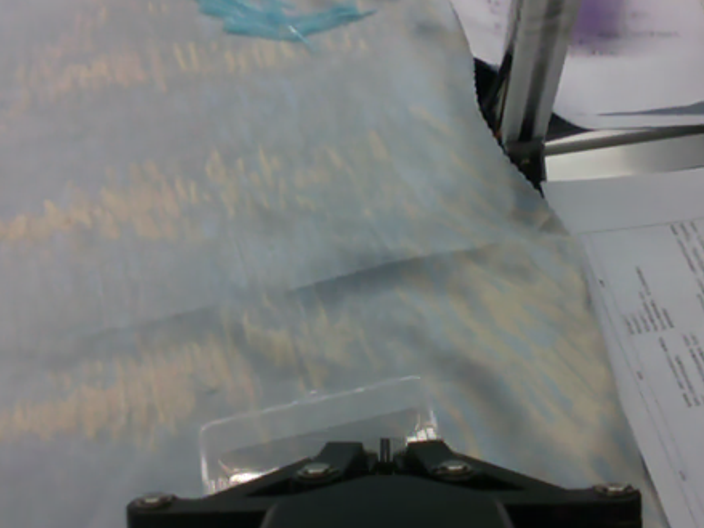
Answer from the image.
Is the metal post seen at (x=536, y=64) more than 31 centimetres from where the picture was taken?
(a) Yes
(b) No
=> a
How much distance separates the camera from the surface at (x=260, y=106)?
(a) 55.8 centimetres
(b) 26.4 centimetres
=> a
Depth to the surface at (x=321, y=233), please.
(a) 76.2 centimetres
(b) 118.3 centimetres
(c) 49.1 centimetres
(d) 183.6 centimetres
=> c
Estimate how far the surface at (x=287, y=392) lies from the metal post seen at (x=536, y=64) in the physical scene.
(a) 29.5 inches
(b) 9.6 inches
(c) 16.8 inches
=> b
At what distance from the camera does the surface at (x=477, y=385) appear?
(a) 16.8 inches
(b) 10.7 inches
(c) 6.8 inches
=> a
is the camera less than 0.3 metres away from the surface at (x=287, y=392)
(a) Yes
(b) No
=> b
